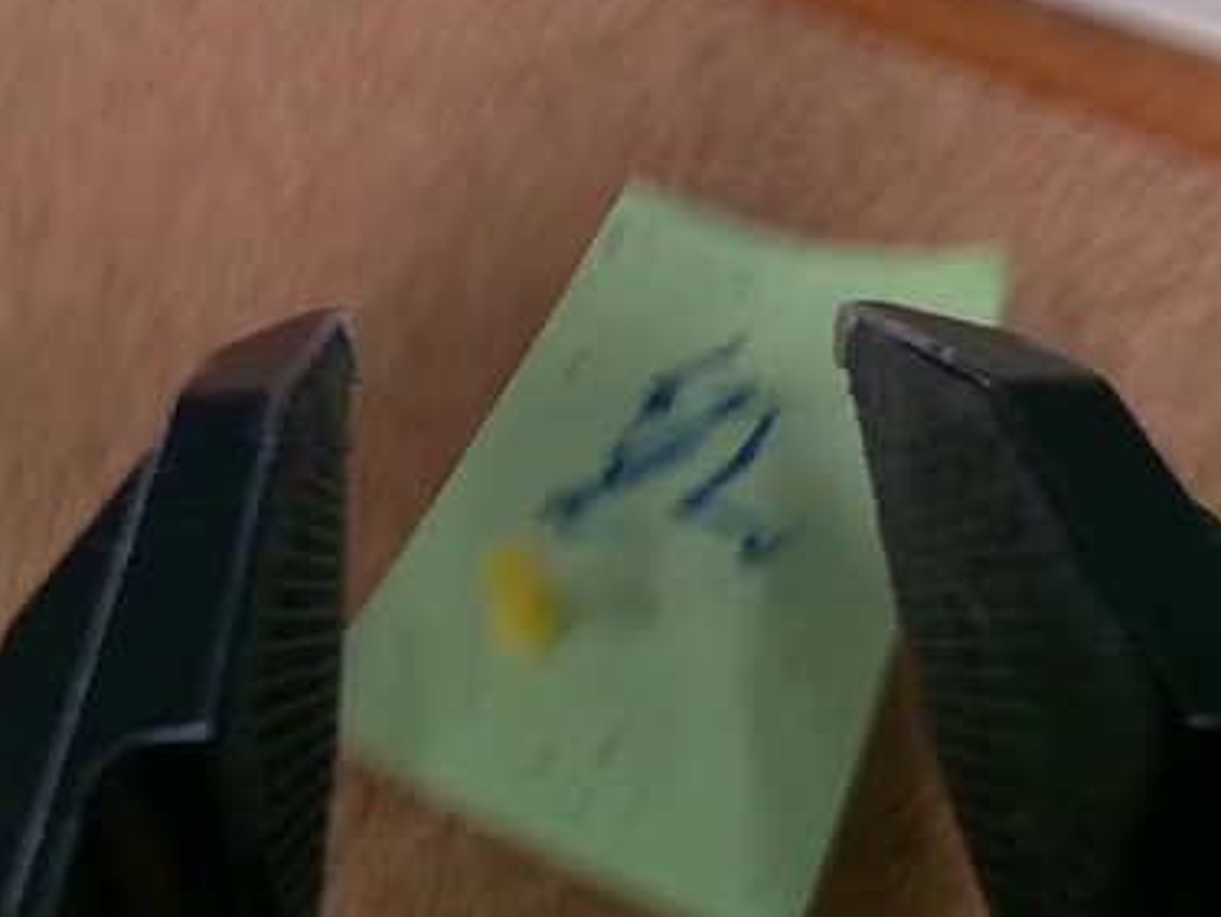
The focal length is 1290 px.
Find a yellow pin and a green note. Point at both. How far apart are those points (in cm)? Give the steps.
Yellow pin: at (527, 615), depth ≈ 14.1 cm
Green note: at (667, 445), depth ≈ 15.3 cm
Offset across the image ≈ 2.5 cm
Depth offset = 15.3 - 14.1 = 1.2 cm
Distance = √(offset across the image² + depth offset²) = √(2.5² + 1.2²) = 2.8 cm
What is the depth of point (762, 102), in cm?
18.3
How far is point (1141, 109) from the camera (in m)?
0.175
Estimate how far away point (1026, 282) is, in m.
0.163
